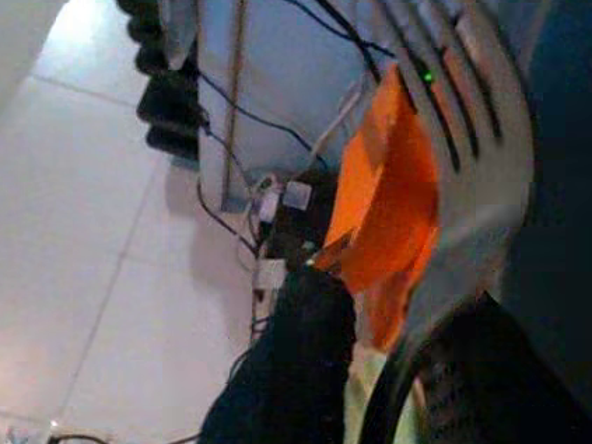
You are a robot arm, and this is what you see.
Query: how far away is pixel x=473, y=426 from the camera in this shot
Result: 0.065 metres
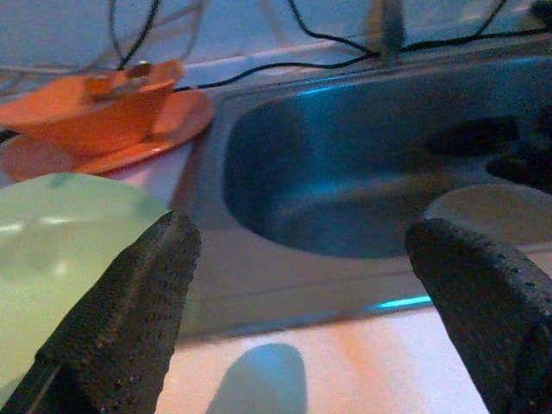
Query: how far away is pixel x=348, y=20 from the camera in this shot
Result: 0.529 metres
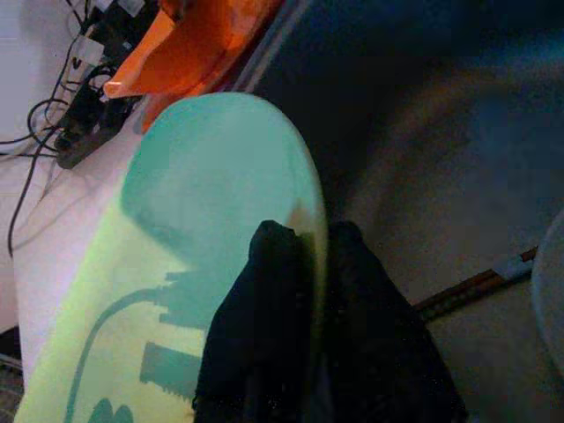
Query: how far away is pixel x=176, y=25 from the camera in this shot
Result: 0.307 metres
